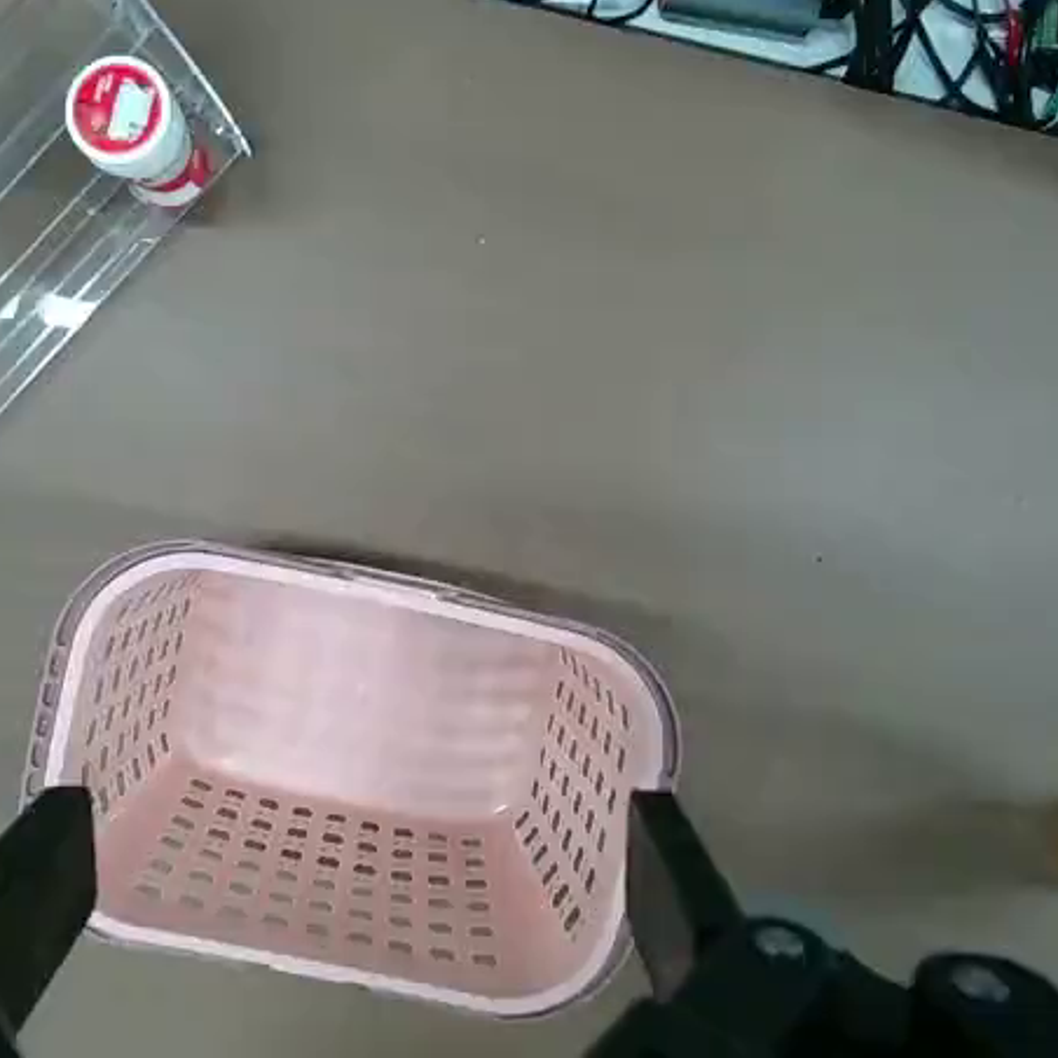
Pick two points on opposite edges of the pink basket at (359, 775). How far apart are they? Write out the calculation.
Actual span ≈ 20.1 cm
Edges: (313, 975), (388, 574)
Span in the image = √((388 − 313)² + (975 − 574)²) = 408 px
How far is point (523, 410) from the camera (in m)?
0.587
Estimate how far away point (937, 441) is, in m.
0.592
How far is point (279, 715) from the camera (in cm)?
59.6
